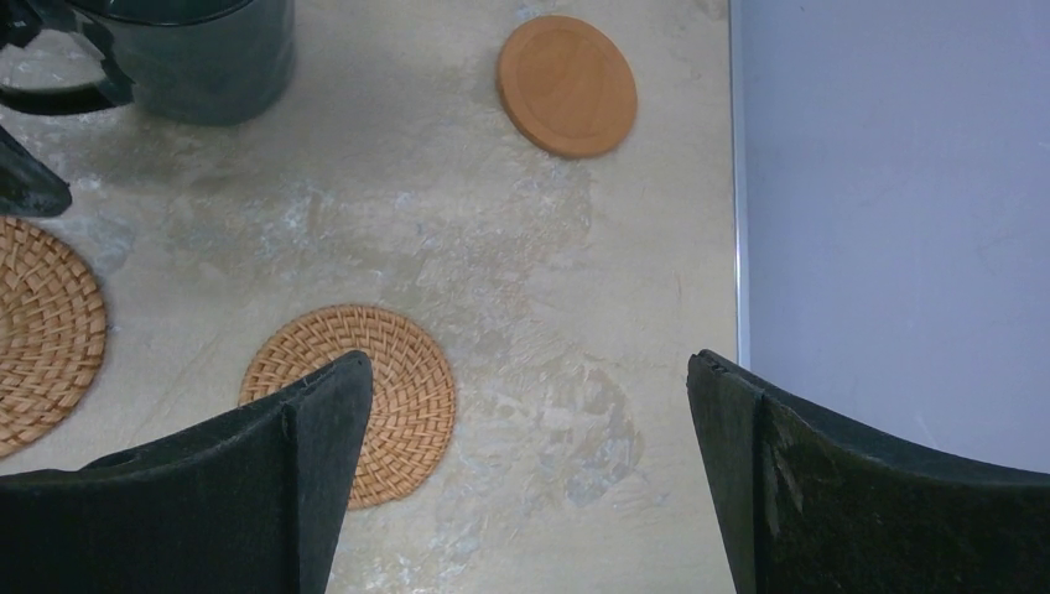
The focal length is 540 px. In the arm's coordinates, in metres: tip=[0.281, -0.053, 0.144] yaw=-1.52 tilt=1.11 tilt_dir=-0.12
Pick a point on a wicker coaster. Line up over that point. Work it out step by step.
Wicker coaster: at (414, 402)
Spot straight below the gripper: (446, 381)
Error right in the image ~ -0.016 m
Error up in the image ~ -0.010 m
Image right, in the arm's axes = (cos(yaw), sin(yaw)) = (cos(-1.52), sin(-1.52)) = (0.051, -0.999)
Image up, in the arm's axes = (-sin(yaw), cos(yaw)) = (0.999, 0.051)
Move = error right * image right + error up * image up = -0.016 * (0.051, -0.999) + (-0.010) * (0.999, 0.051) = (-0.011, 0.015) m
New position = tip + move = (0.281, -0.053) + (-0.011, 0.015) = (0.270, -0.038) m
Distance to move = sqrt((-0.011)**2 + 0.015**2) = 0.019 m
Already lined up (within 0.02 m)? 0.019 < 0.02, so yes
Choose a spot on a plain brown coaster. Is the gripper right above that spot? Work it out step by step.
Plain brown coaster: at (562, 71)
Spot straight below the gripper: (446, 381)
Error right in the image ~ 0.062 m
Error up in the image ~ 0.185 m
Image right, in the arm's axes = (cos(yaw), sin(yaw)) = (cos(-1.52), sin(-1.52)) = (0.051, -0.999)
Image up, in the arm's axes = (-sin(yaw), cos(yaw)) = (0.999, 0.051)
Move = error right * image right + error up * image up = 0.062 * (0.051, -0.999) + 0.185 * (0.999, 0.051) = (0.188, -0.053) m
New position = tip + move = (0.281, -0.053) + (0.188, -0.053) = (0.469, -0.106) m
Distance to move = sqrt(0.188**2 + (-0.053)**2) = 0.195 m
Lined up (within 0.02 m)? 0.195 >= 0.02, so no
